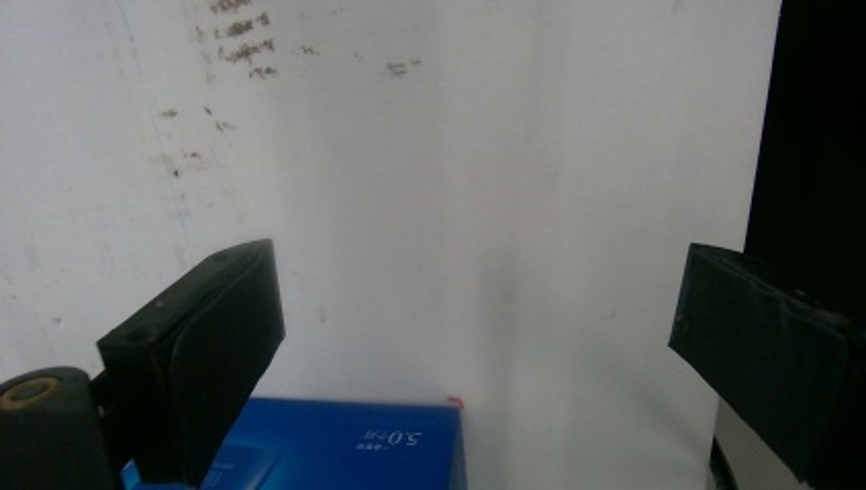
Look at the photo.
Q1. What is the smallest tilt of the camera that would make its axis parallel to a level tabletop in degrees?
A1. 69 degrees.

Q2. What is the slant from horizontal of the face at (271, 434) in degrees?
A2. 87 degrees.

